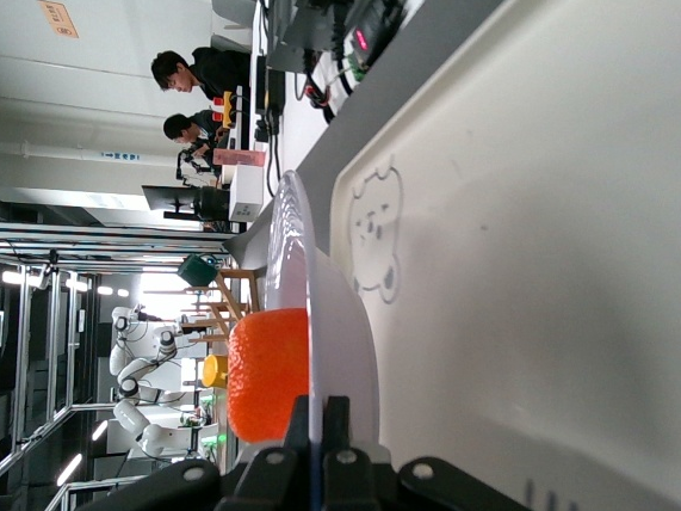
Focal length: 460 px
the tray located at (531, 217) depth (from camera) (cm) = 17.7
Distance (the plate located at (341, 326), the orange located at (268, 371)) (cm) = 4.0
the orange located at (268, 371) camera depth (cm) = 18.9
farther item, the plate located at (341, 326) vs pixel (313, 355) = plate located at (341, 326)
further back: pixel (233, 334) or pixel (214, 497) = pixel (233, 334)
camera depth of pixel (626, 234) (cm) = 13.7
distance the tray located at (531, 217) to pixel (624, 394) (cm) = 7.1
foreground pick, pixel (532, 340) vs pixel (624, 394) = pixel (624, 394)
